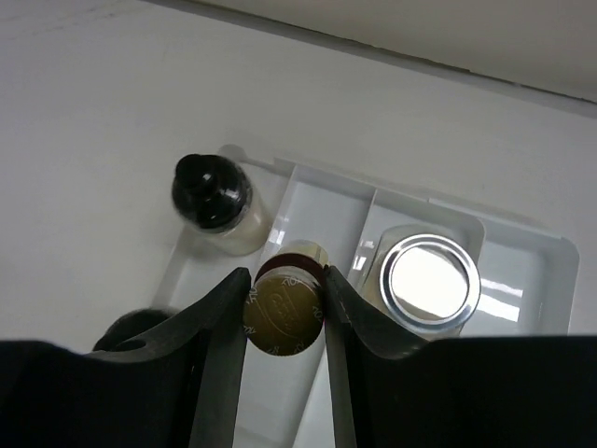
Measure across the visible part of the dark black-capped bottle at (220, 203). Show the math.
Actual size ≈ 5.3 cm
Endpoints: (197, 229), (246, 175)
Apparent size = √((246 - 197)² + (229 - 175)²) = 73 px
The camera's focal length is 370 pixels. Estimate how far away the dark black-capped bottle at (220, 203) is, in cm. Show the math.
Depth = focal length × actual size / apparent size = 370 × 5.3 / 73 = 26.9 cm
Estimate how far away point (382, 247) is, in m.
0.353
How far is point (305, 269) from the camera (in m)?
0.133
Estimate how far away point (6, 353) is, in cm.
3.3
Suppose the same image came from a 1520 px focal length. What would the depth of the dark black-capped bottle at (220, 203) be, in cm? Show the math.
Depth = focal length × actual size / apparent size = 1520 × 5.3 / 73 = 110.4 cm
